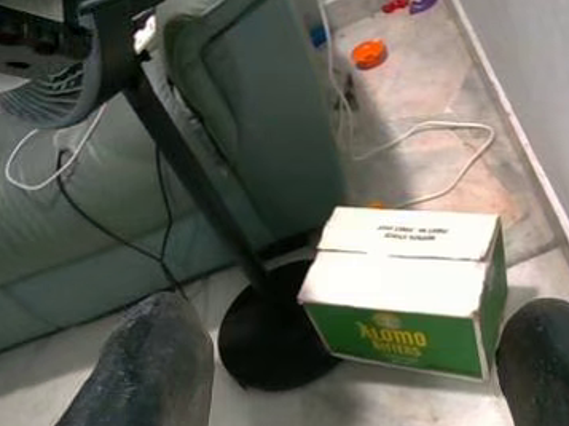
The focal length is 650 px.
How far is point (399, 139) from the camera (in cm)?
123.5
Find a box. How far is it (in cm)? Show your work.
Position in the image: (404, 287)
Edge pixels: (310, 268), (504, 300)
Size in pixels = sqrt((504 - 310)**2 + (300 - 268)**2) = 197 px
Physical size ~ 28.3 cm
Distance from the camera = focal length * physical size / size in pixels = 650 * 28.3 / 197 = 93.4 cm
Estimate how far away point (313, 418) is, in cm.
99.7
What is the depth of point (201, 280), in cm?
122.1
